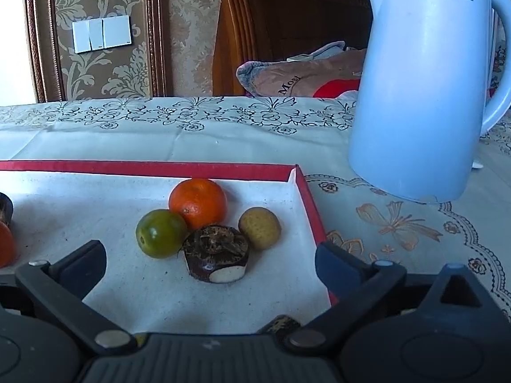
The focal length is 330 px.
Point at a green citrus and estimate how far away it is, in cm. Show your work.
Position in the image: (161, 234)
Opposite edges: (138, 221), (182, 245)
Apparent size = sqrt((182 - 138)^2 + (245 - 221)^2) = 50 px
Physical size ≈ 3.3 cm
Distance from the camera = focal length * physical size / apparent size = 330 * 3.3 / 50 = 21.8 cm
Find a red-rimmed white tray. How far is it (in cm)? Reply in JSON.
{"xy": [140, 168], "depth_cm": 28.0}
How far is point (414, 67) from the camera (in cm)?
24.8
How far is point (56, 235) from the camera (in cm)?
24.3
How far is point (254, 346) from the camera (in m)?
0.054
